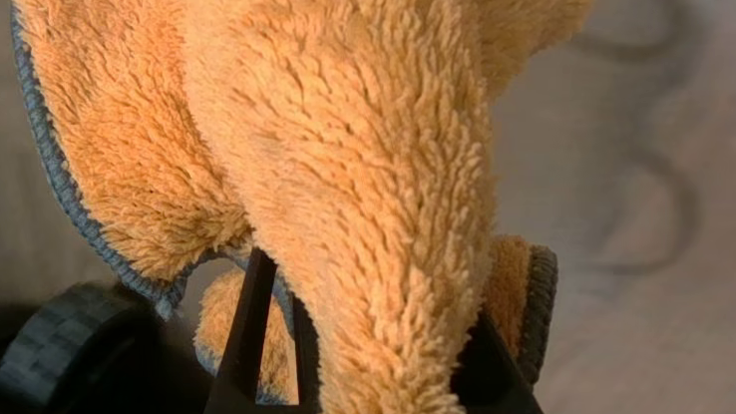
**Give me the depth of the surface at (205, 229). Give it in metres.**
Approximately 0.112 metres.

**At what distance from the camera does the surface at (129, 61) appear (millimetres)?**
Approximately 104 millimetres.

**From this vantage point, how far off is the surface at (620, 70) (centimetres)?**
Approximately 28.6 centimetres.

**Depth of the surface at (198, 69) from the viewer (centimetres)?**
Approximately 8.7 centimetres.

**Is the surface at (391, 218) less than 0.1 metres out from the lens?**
Yes.

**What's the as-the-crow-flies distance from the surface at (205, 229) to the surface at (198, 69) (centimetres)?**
Approximately 3.5 centimetres.

